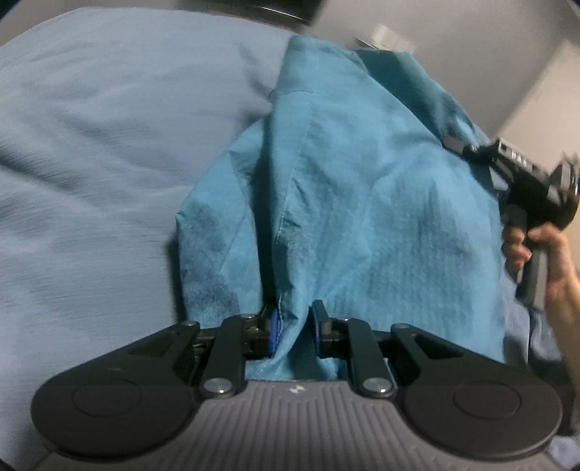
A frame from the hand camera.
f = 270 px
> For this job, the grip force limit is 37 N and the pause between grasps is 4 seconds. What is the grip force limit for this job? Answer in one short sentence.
The grip force limit is 37 N.
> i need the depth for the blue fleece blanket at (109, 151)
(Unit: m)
0.170 m
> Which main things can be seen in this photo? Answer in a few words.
Teal-blue fabric, grey-blue cloth surface, black grippers, a hand
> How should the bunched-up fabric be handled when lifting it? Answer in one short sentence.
Pinch it firmly by its edges and lift slowly so that it doesn't slip or snag.
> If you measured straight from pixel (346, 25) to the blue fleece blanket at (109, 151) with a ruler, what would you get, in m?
1.849 m
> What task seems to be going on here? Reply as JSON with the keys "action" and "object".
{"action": "lifting or arranging", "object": "teal-blue fabric"}
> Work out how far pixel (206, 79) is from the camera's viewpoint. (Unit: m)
0.291 m
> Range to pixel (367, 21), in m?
1.290 m
